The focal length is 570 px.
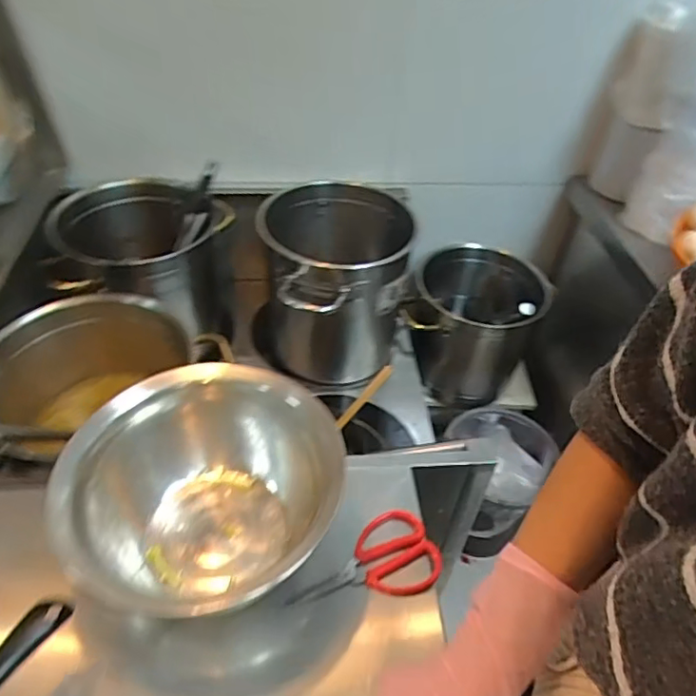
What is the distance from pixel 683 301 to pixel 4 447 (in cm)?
75.2

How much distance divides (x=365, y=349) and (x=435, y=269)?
0.37 metres

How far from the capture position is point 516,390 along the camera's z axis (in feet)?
4.81

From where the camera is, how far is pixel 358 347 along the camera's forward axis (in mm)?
1228

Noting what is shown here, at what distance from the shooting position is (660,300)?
0.35 meters

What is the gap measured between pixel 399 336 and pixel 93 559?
3.121ft

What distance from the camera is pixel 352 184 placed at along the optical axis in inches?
48.63

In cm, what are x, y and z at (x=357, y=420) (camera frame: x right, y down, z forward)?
(1.8, 14.3, 112.3)

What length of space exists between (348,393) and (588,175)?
2.652 ft

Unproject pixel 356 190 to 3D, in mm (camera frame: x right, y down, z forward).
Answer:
(17, -336, 1217)

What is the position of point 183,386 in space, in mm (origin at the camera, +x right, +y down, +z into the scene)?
(-180, 42, 626)

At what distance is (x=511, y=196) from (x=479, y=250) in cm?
17.0

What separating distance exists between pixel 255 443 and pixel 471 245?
38.56 inches

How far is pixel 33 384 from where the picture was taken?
0.92 meters

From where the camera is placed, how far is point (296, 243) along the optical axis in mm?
1267

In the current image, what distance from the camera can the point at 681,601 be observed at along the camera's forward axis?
0.24 meters

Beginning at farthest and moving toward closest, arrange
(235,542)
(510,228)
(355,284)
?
(510,228) > (355,284) > (235,542)

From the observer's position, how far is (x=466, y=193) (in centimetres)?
132.6

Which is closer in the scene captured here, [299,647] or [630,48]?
[299,647]

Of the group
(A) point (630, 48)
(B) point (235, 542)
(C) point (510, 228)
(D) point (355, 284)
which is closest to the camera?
(B) point (235, 542)

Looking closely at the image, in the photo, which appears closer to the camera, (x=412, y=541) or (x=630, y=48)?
(x=412, y=541)

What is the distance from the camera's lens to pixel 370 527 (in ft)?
2.07

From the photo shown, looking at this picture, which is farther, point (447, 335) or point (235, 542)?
point (447, 335)
